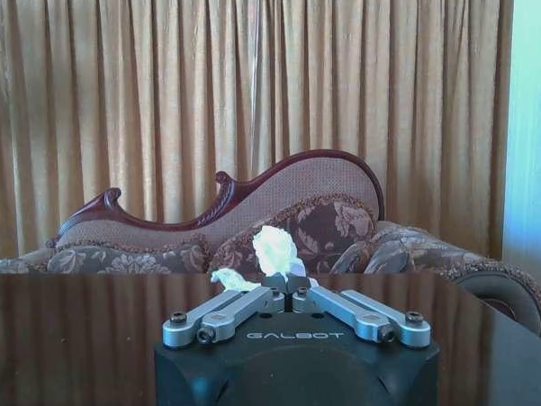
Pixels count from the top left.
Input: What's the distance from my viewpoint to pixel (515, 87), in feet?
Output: 6.1 ft
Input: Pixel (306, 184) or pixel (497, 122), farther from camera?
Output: pixel (497, 122)
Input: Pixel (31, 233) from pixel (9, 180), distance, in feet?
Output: 1.2 ft
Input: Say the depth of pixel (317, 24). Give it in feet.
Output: 7.4 ft
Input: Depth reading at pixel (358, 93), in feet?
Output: 7.5 ft
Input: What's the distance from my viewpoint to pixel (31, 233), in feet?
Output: 7.6 ft
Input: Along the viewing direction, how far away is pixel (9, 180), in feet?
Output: 7.5 ft
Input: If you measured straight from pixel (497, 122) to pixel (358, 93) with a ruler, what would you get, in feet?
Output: 3.0 ft
